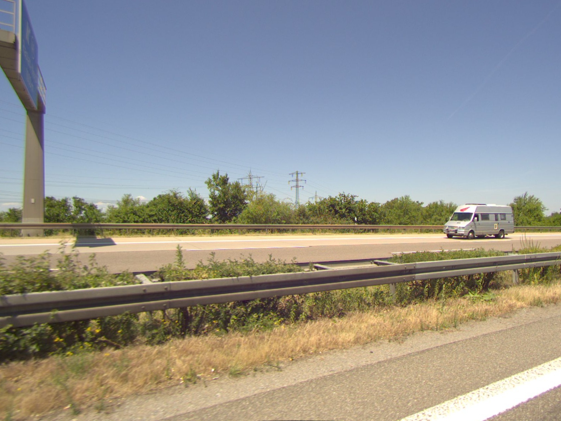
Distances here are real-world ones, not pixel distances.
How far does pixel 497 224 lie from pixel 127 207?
2760 centimetres

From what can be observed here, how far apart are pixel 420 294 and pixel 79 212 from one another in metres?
24.0

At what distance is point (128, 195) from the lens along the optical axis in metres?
26.5

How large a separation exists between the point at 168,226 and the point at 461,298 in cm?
2125

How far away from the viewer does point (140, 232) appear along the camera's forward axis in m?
20.8

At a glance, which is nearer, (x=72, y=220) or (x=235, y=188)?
(x=72, y=220)

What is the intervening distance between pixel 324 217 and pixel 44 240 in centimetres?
2094

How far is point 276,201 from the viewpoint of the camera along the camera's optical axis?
2885 cm

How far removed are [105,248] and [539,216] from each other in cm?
5736

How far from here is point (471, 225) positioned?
2563 cm

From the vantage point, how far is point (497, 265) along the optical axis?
700 cm

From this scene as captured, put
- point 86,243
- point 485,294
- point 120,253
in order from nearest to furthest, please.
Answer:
point 485,294, point 120,253, point 86,243

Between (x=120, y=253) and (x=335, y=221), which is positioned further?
(x=335, y=221)

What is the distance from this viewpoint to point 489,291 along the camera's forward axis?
6.33 meters

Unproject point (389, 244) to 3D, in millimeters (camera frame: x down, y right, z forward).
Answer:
(1678, 5734, 17757)

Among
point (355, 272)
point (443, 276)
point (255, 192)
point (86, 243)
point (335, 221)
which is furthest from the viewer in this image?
point (335, 221)

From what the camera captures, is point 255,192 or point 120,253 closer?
point 120,253

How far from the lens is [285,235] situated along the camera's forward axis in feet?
70.9

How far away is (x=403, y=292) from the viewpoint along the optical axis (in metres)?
6.01

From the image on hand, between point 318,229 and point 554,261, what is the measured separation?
69.2 ft

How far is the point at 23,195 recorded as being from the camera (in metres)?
19.3

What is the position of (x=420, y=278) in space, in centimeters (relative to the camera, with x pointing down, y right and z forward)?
(120, 258, 618)

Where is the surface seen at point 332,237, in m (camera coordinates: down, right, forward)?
(1.60, 3.23, 20.97)
